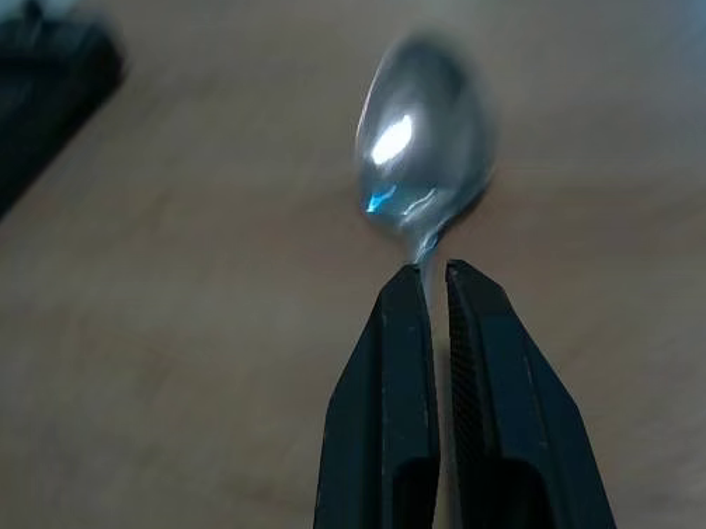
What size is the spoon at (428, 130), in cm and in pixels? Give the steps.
Real span ~ 4.8 cm
Edge pixels: (375, 222), (467, 66)
Span in the image = sqrt((467 - 375)**2 + (222 - 66)**2) = 181 px
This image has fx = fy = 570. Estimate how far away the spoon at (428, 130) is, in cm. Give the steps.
Depth = focal length * real span / span in the image = 570 * 4.8 / 181 = 15.1 cm
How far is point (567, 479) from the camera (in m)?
0.06
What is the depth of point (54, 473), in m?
0.13
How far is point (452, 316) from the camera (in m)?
0.10
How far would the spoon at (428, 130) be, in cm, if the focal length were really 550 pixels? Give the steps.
Depth = focal length * real span / span in the image = 550 * 4.8 / 181 = 14.6 cm
